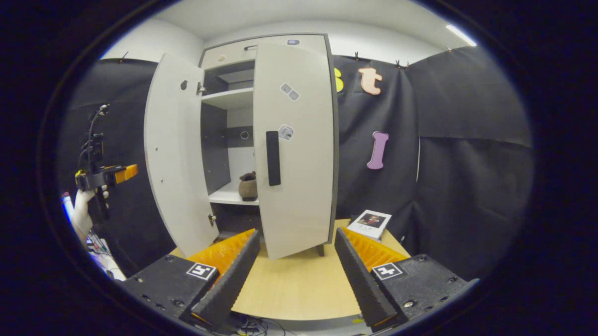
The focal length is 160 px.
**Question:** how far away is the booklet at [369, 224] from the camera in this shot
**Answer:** 29.1 in

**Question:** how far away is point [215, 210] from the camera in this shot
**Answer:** 23.6 in

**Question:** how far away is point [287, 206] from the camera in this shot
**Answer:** 18.2 in

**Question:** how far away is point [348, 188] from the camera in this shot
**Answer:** 42.9 in

